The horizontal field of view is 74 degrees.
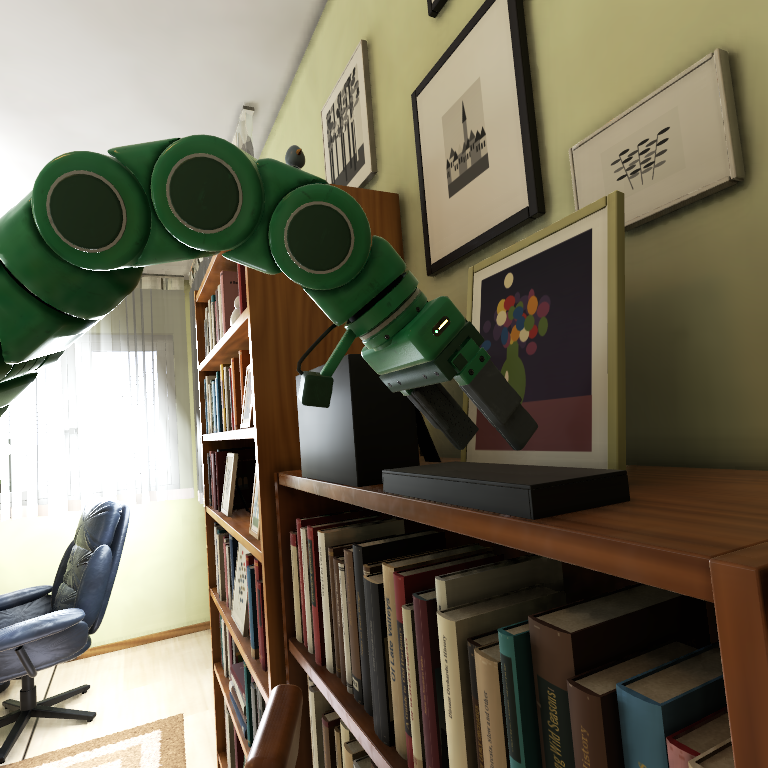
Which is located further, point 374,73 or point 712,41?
point 374,73

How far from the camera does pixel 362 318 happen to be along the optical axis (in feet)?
1.279

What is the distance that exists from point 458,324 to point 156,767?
254.5 centimetres

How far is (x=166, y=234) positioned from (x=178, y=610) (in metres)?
3.787

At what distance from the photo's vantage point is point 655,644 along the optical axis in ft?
1.186

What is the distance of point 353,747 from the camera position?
2.204 ft

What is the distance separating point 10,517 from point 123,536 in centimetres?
103.5

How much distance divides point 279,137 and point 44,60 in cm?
73.1

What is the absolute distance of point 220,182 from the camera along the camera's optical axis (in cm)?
34.4

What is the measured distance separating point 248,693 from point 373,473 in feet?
2.801

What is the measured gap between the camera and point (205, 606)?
3599 mm

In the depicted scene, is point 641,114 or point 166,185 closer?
point 166,185

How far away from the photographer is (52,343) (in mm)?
407

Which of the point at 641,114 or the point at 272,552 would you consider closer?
the point at 641,114

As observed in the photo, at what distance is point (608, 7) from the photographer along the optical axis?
0.607 metres

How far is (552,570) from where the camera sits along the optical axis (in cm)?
51.2

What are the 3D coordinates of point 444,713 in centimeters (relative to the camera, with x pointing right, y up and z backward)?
(5.5, -30.0, -46.6)

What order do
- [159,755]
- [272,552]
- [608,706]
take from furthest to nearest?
[159,755] → [272,552] → [608,706]

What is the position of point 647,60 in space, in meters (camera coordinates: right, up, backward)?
(0.290, 0.356, -0.564)

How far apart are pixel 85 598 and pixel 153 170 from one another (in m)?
2.764

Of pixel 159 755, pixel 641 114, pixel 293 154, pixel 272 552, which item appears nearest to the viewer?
pixel 641 114

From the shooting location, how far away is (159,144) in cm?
34.8

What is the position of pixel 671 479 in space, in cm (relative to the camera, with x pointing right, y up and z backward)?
(25.4, -8.4, -45.3)
